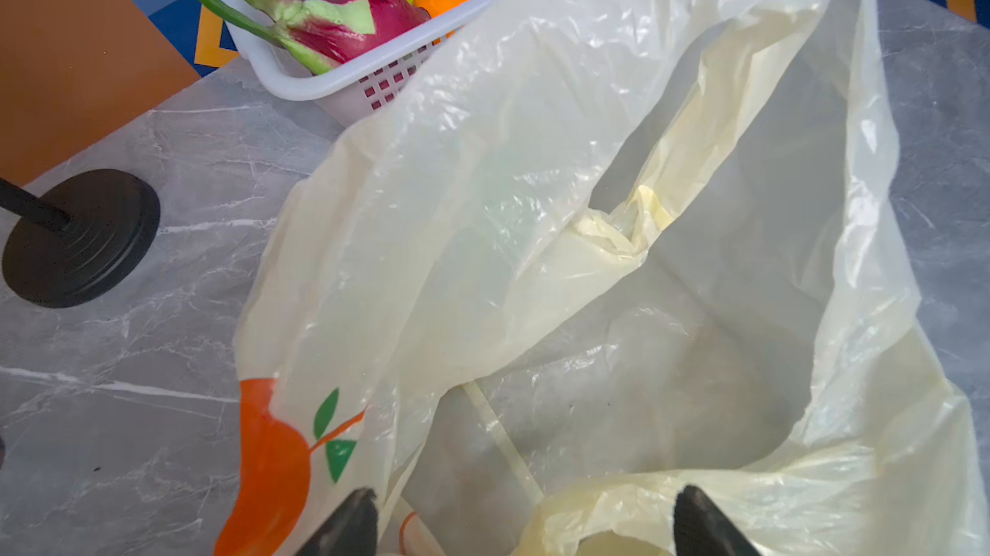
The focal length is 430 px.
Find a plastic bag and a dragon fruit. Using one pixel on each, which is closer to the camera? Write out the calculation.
Plastic bag: at (662, 87), depth ≈ 12.0 cm
Dragon fruit: at (335, 26), depth ≈ 26.0 cm
Compare the depths: 12.0 < 26.0
Closer: plastic bag
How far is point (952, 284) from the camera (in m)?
0.275
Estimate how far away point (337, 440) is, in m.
0.131
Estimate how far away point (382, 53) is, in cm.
25.5
